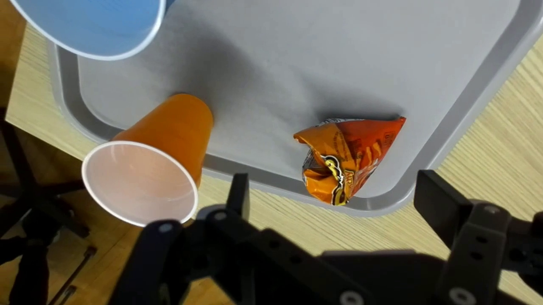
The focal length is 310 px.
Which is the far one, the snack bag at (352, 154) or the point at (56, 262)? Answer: The point at (56, 262).
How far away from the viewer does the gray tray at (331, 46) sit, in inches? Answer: Around 11.3in.
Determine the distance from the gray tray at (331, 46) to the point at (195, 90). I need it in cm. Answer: Around 14.4cm.
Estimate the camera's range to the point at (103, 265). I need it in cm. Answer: Around 183.1cm.
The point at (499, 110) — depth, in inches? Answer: Around 12.3in.
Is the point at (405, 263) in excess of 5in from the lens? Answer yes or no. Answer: No.
